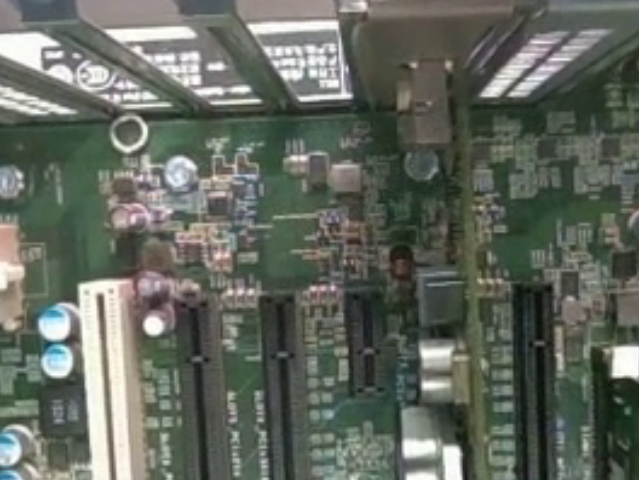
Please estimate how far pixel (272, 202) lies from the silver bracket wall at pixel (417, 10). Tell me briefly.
My estimate is 11.6 cm.
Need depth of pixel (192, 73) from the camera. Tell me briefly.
18.1 cm, roughly.
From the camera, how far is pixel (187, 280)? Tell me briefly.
Somewhere near 23.7 cm.
